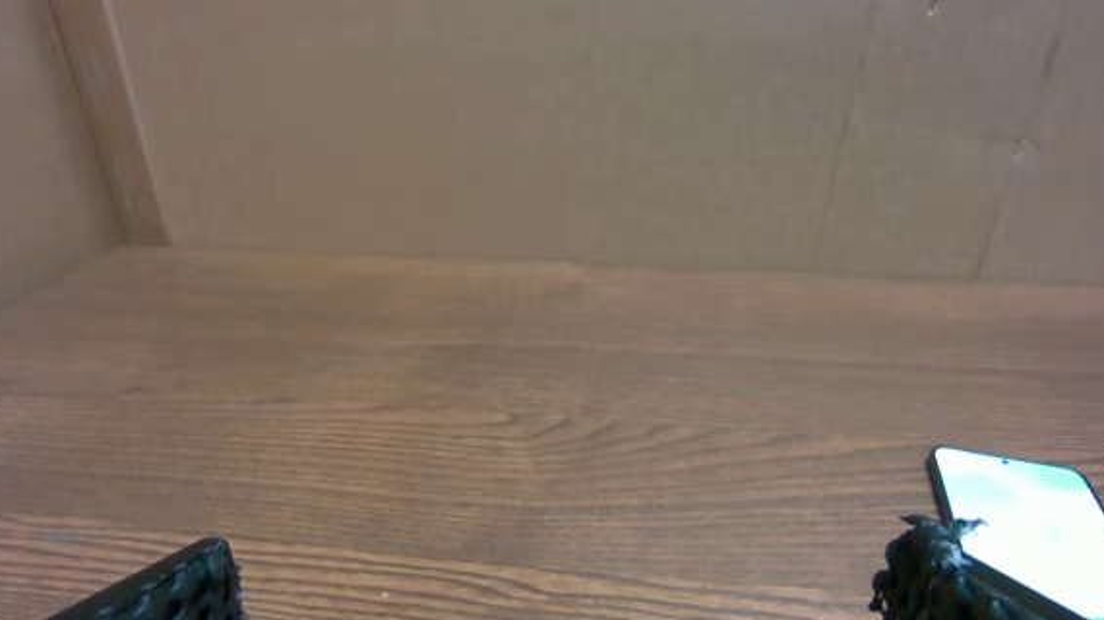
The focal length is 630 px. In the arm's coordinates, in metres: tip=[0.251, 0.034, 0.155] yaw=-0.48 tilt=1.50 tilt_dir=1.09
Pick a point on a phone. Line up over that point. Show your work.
Phone: pixel (1044, 539)
Spot straight below the gripper: below the picture
Gap right in the picture ≈ 0.244 m
Gap up in the picture ≈ 0.152 m
Picture right, in the arm's axes = (cos(yaw), sin(yaw)) = (cos(-0.48), sin(-0.48)) = (0.887, -0.462)
Picture up, in the arm's axes = (-sin(yaw), cos(yaw)) = (0.462, 0.887)
Move = gap right × picture right + gap up × picture up = 0.244 × (0.887, -0.462) + 0.152 × (0.462, 0.887) = (0.287, 0.022) m
Goal = tip + move = (0.251, 0.034) + (0.287, 0.022) = (0.538, 0.056) m
Distance to move = √(0.287² + 0.022²) = 0.288 m
Lined up before the move (within 0.02 m)? 0.288 ≥ 0.02, so no
